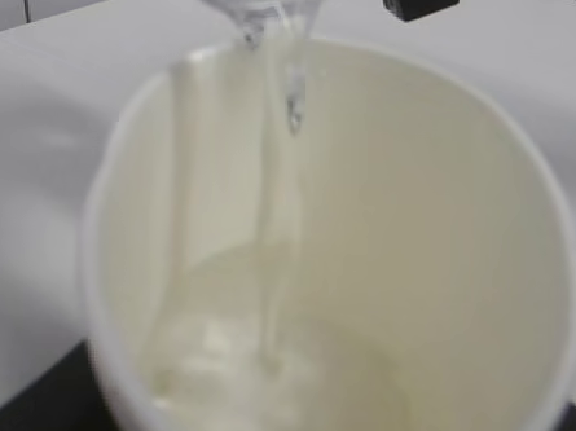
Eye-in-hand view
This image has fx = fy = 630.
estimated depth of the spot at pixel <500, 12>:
0.505 m
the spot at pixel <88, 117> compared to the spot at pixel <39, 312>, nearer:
The spot at pixel <39, 312>
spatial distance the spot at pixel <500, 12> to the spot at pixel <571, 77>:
0.112 m
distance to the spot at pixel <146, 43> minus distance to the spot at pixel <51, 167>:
0.106 m
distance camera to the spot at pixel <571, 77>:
0.421 m
